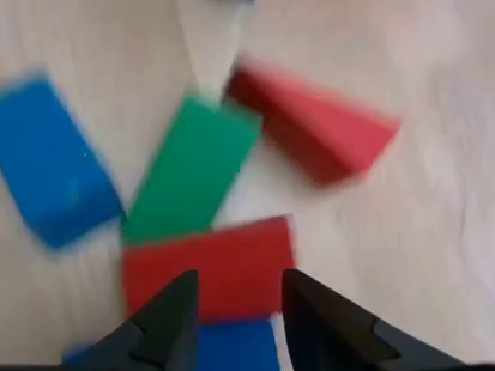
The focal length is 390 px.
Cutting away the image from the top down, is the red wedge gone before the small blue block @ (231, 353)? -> yes
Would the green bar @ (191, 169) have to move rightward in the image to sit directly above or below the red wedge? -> yes
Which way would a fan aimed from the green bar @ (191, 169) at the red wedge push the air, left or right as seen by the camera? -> right
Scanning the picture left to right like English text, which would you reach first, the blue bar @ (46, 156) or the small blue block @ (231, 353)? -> the blue bar
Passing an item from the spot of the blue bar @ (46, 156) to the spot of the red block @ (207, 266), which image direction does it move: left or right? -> right
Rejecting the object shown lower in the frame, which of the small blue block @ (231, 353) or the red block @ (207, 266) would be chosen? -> the red block
